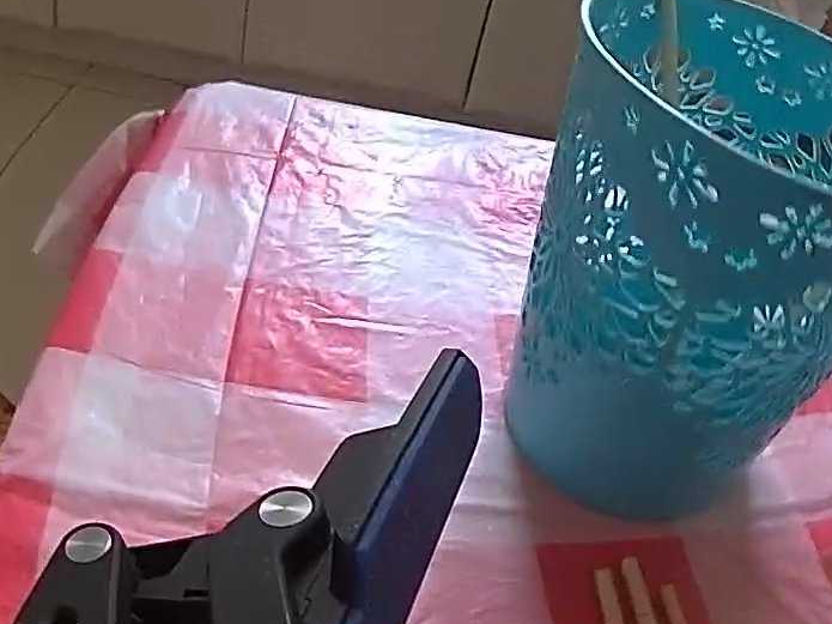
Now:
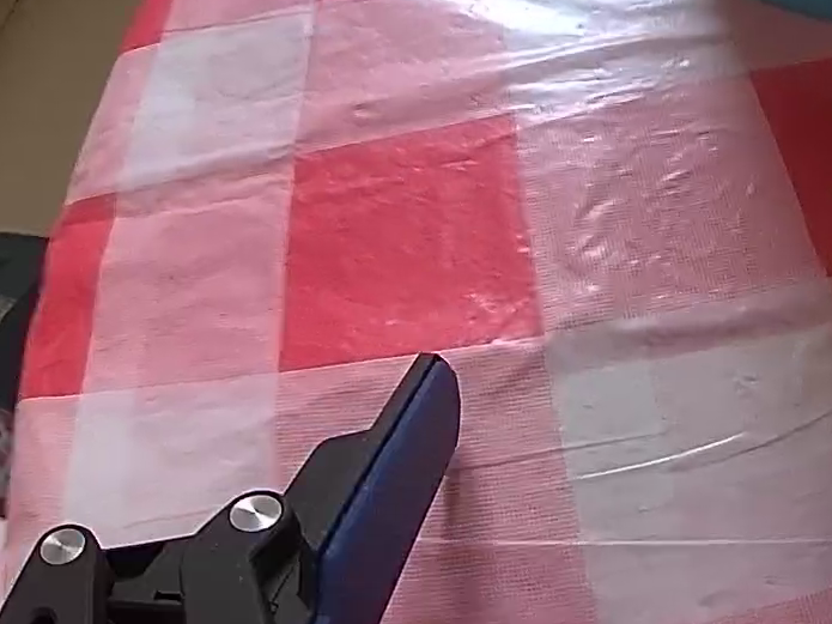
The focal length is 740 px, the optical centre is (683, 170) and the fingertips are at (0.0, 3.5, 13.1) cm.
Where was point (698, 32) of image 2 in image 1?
[505, 505]
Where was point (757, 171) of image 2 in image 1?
[533, 617]
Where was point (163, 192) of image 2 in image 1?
[95, 503]
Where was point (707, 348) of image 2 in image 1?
out of view
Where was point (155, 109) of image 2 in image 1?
[86, 423]
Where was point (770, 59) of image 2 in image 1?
[552, 536]
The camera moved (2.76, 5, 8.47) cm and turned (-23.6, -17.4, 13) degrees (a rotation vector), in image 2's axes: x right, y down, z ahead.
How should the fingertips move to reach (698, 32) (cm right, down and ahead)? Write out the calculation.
In image 1: (505, 505)
Lens distortion: too large to triangulate
Depth by eye ≈ 18.6 cm
Right of the camera = (x - centre x) · depth / focal length = (698 - 683) · 18.6 / 740 = 0.4 cm
Down from the camera = (y - centre y) · depth / focal length = (32 - 170) · 18.6 / 740 = -3.5 cm
From the fingertips = (right, down, depth) - fingertips = (0.4, -3.5, 18.6) - (0.0, 3.5, 13.1) = (0.4, -7.0, 5.5) cm
Is that point where the fingertips would close? no
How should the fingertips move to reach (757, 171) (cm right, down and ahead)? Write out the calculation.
In image 1: (533, 617)
Lens distortion: too large to triangulate
Depth by eye ≈ 16.1 cm
Right of the camera = (x - centre x) · depth / focal length = (757 - 683) · 16.1 / 740 = 1.6 cm
Down from the camera = (y - centre y) · depth / focal length = (171 - 170) · 16.1 / 740 = 0.0 cm
From the fingertips = (right, down, depth) - fingertips = (1.6, 0.0, 16.1) - (0.0, 3.5, 13.1) = (1.6, -3.5, 3.0) cm
Is that point where the fingertips would close? no
